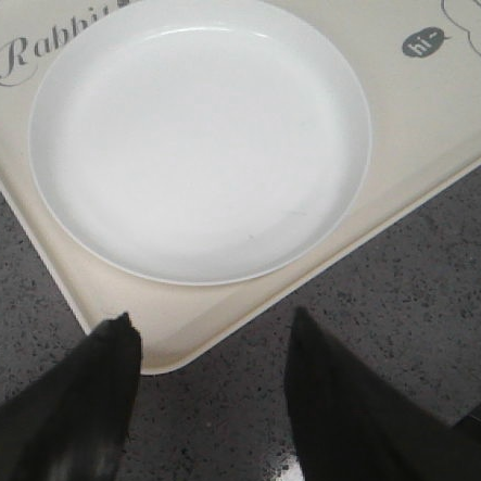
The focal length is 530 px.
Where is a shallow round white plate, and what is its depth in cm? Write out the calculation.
Position in the image: (201, 133)
Opposite edges: (29, 142), (370, 142)
Span in pixels = 370 − 29 = 341 px
Physical span ≈ 18.5 cm
Distance = focal length × physical span / span in pixels = 530 × 18.5 / 341 = 28.8 cm
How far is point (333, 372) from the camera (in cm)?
9.5
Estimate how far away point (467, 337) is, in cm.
26.6
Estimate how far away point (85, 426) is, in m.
0.090
